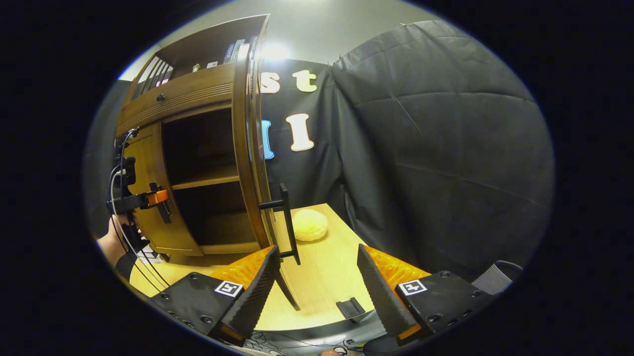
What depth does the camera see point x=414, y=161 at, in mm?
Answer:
639mm.
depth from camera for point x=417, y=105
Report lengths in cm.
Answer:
52.1cm.
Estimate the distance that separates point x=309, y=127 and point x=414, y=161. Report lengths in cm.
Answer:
82.9cm.
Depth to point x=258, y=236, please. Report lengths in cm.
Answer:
14.5cm.
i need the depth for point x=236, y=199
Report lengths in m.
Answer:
0.772m.
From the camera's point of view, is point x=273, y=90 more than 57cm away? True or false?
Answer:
True.
